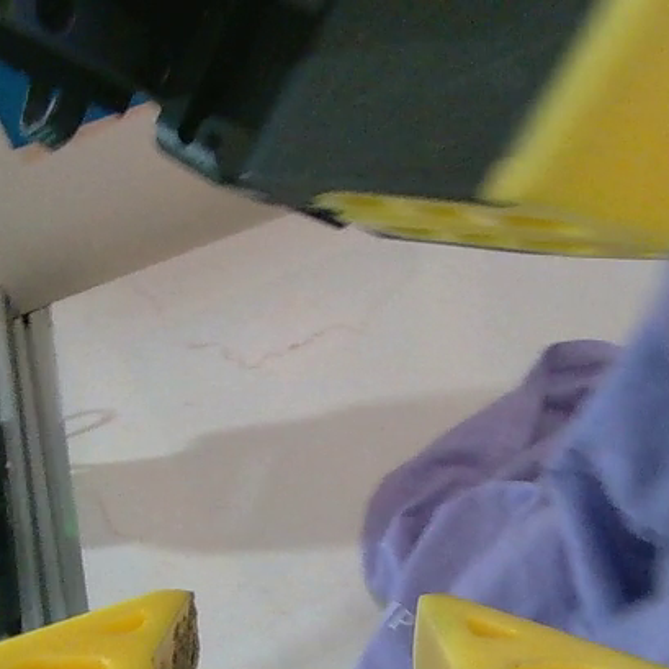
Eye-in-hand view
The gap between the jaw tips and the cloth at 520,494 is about 25.9 centimetres.
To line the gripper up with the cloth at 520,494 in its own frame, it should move 11.0 centimetres right and 12.1 centimetres down.
